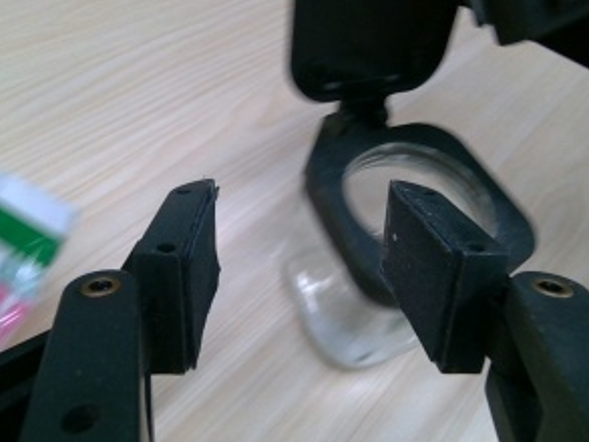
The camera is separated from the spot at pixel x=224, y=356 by 20.1 cm.
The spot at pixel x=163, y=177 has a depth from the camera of 25.6 cm.
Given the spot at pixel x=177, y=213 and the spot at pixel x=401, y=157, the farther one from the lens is the spot at pixel x=401, y=157.
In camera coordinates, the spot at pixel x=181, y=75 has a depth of 31.7 cm.
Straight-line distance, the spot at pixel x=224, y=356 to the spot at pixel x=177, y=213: 13.0 cm.
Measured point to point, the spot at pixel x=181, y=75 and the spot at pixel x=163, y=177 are 10.1 cm apart.
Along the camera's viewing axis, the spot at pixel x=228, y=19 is 37.2 cm out.
